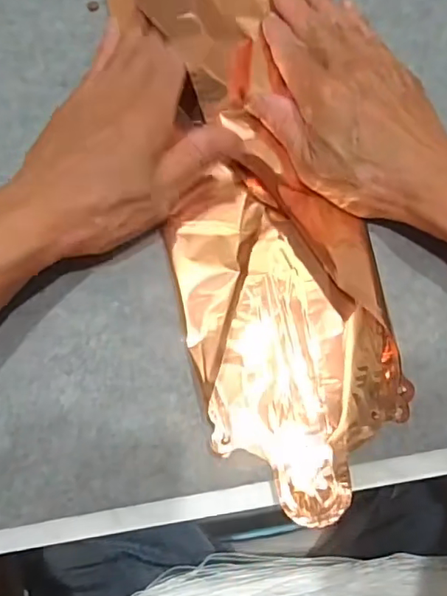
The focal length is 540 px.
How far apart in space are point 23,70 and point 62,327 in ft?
0.581

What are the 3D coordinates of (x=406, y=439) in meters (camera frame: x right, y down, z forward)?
(0.108, 0.084, 0.311)

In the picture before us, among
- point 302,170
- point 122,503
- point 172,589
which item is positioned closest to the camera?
point 122,503

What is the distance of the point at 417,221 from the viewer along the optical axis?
0.997ft

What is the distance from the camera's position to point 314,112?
1.039 ft

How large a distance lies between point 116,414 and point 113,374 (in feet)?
0.078

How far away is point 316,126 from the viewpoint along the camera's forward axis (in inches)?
12.43

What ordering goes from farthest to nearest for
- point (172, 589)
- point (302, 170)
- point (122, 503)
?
point (172, 589) → point (302, 170) → point (122, 503)

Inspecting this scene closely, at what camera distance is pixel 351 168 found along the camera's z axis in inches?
12.17

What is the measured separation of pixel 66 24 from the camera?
376 mm

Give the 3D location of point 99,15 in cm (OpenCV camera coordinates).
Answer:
(-8.4, -19.1, 37.7)

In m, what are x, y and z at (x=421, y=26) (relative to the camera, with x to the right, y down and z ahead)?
(0.137, -0.187, 0.371)

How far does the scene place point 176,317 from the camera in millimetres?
327

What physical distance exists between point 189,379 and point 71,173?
13.2cm

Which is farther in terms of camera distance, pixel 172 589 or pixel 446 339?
pixel 172 589

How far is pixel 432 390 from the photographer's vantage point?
1.032ft

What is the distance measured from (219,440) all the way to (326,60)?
236 mm

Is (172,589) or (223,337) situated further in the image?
(172,589)

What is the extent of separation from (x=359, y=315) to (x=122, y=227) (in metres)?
0.145

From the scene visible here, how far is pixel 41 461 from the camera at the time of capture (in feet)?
1.006

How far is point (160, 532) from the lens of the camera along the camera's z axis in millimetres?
512

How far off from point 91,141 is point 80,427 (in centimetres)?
16.2
